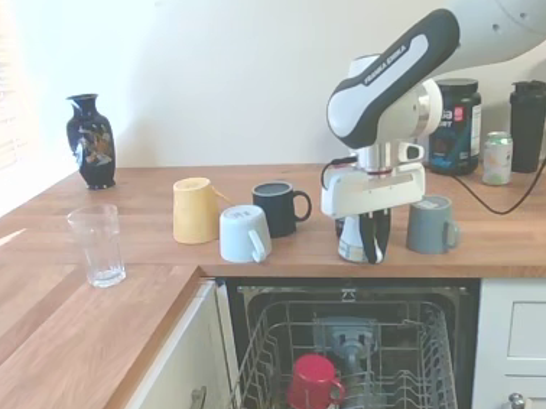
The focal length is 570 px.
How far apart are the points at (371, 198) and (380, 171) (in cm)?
5.0
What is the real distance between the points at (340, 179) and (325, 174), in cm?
2.5
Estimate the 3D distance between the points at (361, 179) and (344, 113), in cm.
17.6
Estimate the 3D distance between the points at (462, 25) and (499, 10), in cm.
4.2
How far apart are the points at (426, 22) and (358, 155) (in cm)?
29.3
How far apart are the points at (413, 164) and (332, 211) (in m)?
0.171
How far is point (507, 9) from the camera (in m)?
0.629
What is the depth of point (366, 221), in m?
0.992
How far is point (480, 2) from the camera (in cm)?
64.6
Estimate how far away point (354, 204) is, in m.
0.959
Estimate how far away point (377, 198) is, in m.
0.979
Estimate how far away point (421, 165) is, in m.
0.999
